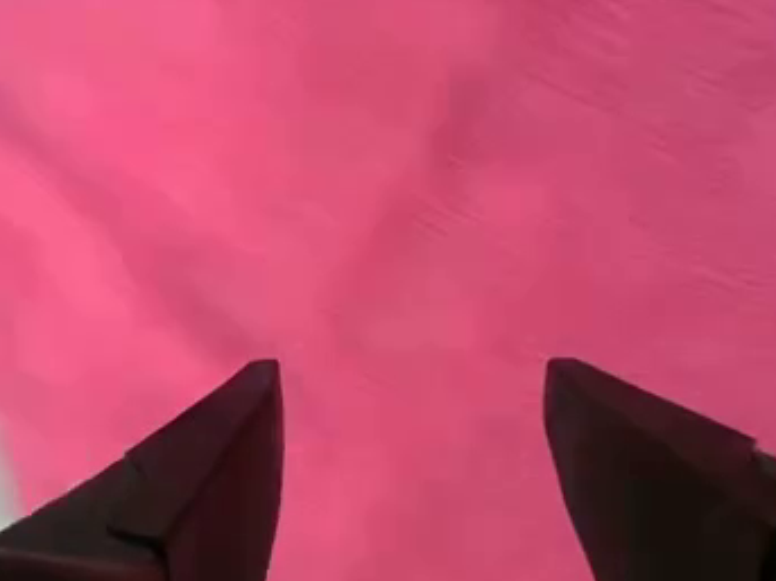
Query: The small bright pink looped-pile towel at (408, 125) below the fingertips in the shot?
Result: No.
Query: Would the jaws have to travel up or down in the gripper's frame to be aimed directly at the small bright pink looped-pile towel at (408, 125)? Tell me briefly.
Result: It's up.
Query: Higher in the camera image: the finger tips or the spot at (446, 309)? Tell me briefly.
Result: In the camera image, the spot at (446, 309) appears higher than the finger tips.
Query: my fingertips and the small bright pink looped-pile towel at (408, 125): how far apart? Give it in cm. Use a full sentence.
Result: The gap from the gripper tips to the small bright pink looped-pile towel at (408, 125) is around 8.8 cm.
